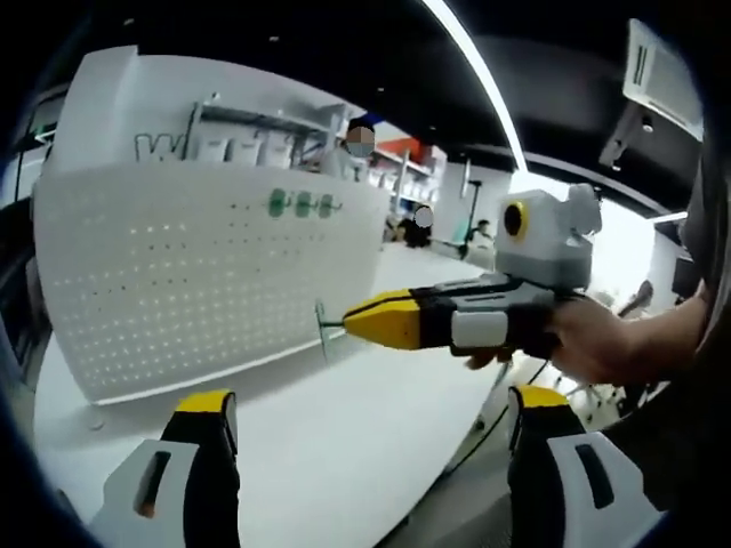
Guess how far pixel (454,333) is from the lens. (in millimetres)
128

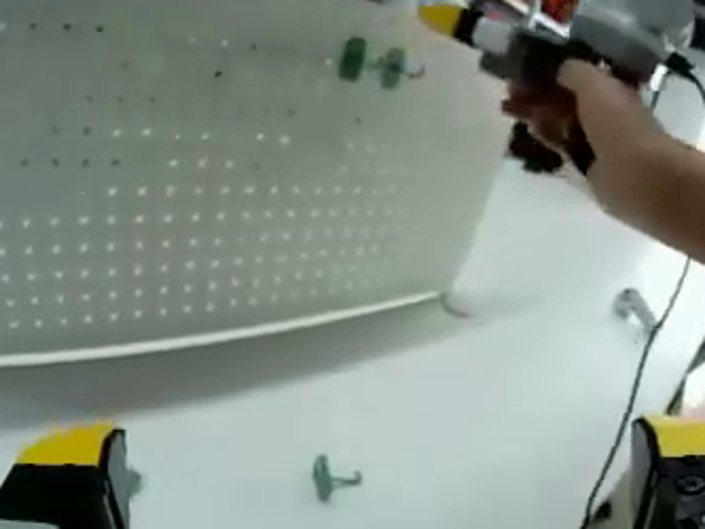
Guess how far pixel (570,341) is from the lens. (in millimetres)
663

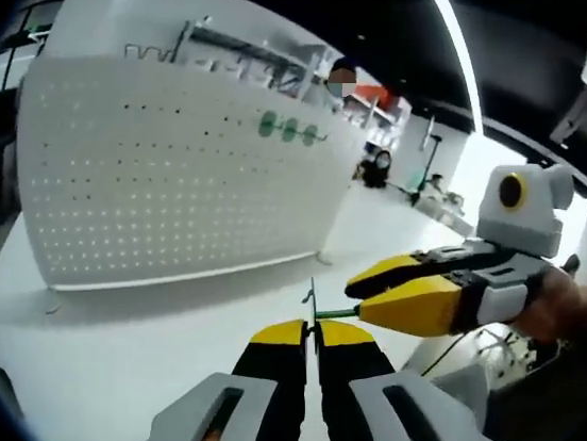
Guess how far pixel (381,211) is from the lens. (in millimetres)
1347

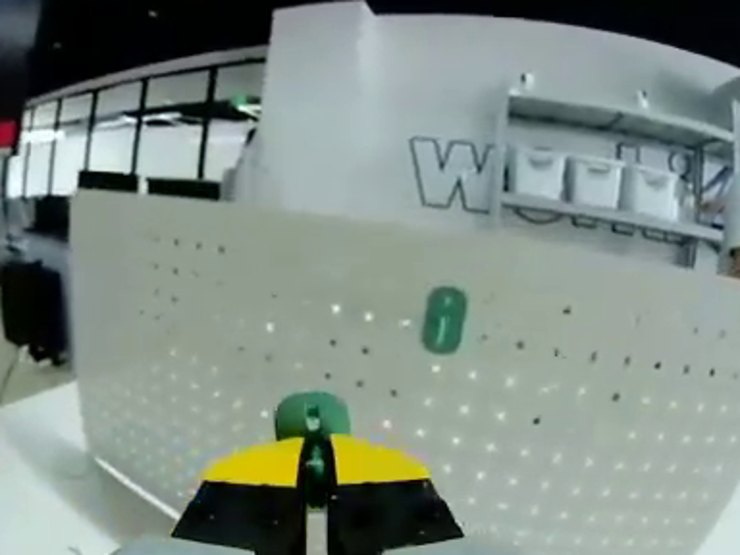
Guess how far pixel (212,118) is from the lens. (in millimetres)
3627

